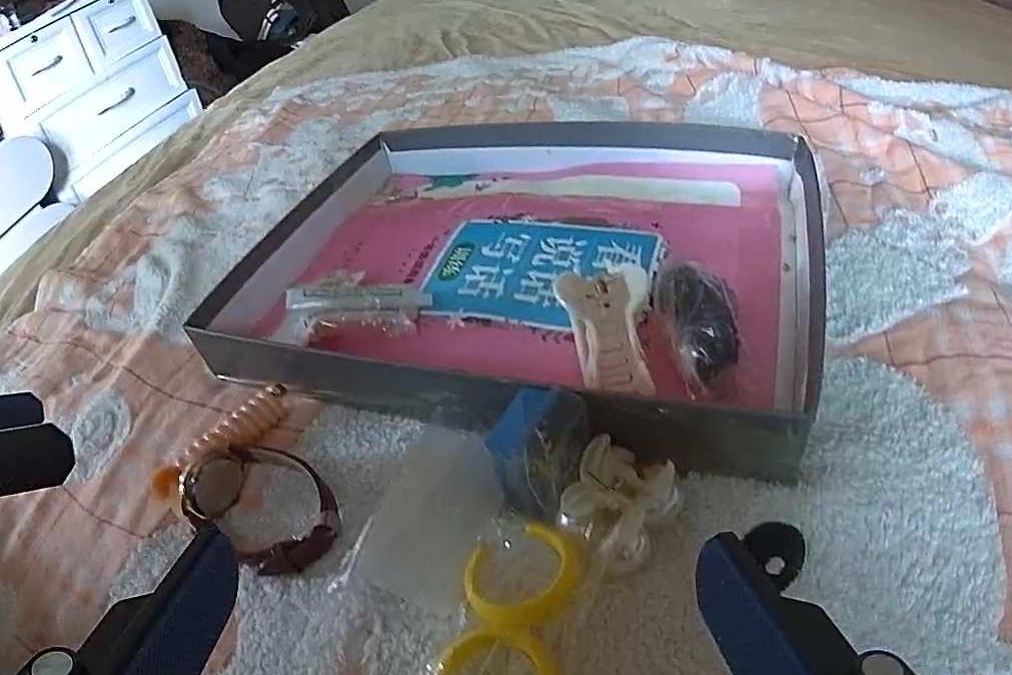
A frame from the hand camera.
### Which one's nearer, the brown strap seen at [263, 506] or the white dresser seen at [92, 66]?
brown strap

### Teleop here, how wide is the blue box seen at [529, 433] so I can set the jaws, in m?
0.032

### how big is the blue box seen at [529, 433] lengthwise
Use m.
0.048

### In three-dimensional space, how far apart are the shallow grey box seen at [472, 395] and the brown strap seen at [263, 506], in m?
0.104

